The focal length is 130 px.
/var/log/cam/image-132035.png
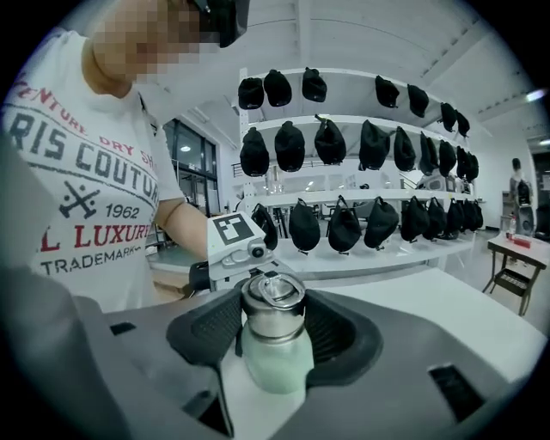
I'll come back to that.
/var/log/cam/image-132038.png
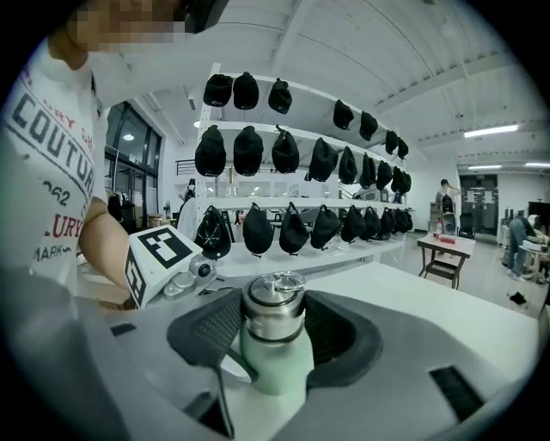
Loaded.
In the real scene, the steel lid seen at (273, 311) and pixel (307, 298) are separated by 0.1ft, point to point.
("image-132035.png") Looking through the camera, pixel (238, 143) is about 17.5ft away.
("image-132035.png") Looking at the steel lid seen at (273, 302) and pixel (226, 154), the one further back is pixel (226, 154).
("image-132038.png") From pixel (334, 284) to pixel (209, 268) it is 1.1ft.
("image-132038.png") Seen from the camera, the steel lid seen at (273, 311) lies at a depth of 0.3ft.
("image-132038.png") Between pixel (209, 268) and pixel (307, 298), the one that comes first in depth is pixel (307, 298).
